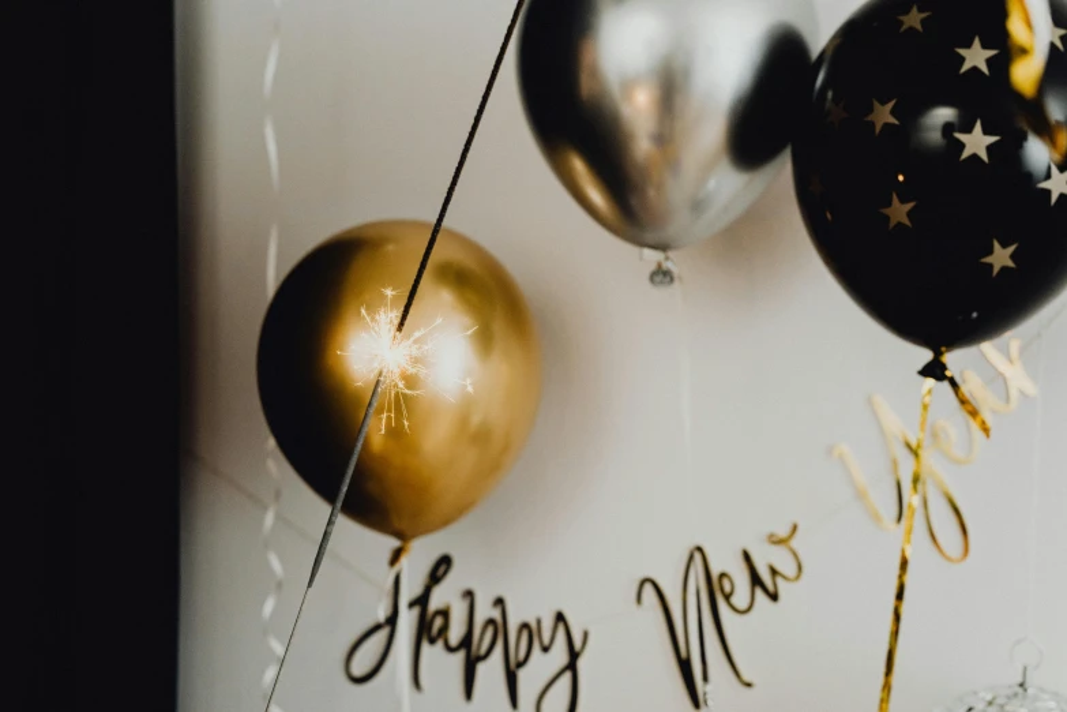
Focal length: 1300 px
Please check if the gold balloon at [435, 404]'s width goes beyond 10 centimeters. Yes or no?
yes
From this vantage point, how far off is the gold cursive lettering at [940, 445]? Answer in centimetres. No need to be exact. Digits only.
123
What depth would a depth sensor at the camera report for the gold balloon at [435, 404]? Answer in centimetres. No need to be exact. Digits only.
110
